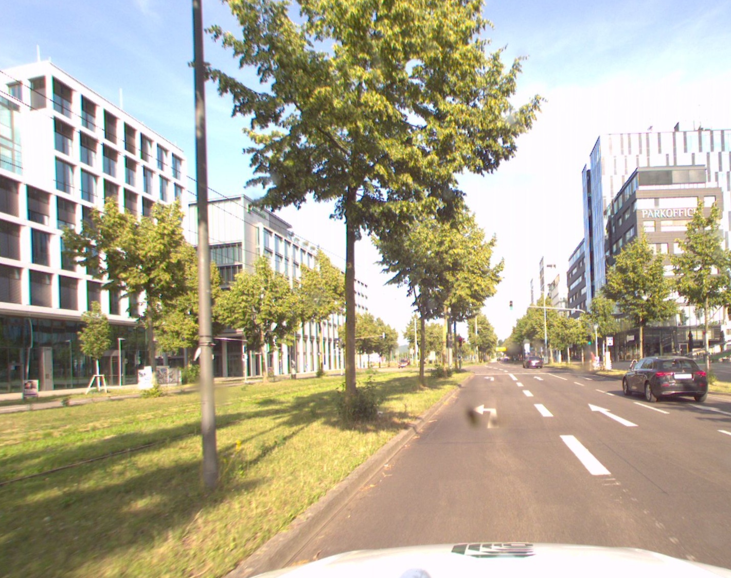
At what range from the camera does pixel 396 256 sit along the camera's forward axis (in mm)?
19992

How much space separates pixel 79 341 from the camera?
1419 inches

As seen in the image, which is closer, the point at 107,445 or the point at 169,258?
the point at 107,445

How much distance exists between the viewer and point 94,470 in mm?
7877

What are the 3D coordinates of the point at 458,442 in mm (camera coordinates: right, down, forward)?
(1632, 2640, 8394)

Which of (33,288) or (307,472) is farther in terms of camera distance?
(33,288)

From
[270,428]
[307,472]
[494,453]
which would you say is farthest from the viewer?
[270,428]

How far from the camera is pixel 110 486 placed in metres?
6.41

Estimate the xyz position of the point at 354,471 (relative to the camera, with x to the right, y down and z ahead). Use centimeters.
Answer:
(-10, 216, 598)

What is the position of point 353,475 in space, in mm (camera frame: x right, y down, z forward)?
(-111, 2121, 5735)

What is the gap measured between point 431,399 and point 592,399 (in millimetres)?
5432

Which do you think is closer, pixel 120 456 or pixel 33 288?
pixel 120 456

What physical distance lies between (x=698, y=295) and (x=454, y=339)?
22329 mm

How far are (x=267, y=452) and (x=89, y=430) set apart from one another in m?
7.28

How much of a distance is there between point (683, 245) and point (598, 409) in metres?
10.1

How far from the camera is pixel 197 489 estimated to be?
5.58 meters

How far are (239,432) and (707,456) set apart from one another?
8849 millimetres

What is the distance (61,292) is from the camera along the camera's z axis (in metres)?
51.7

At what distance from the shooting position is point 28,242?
4886cm

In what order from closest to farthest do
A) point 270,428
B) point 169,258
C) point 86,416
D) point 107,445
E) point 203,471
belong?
1. point 203,471
2. point 107,445
3. point 270,428
4. point 86,416
5. point 169,258

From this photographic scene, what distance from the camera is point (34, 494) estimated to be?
21.4ft

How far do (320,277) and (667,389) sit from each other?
3279 cm

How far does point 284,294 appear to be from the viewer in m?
33.1
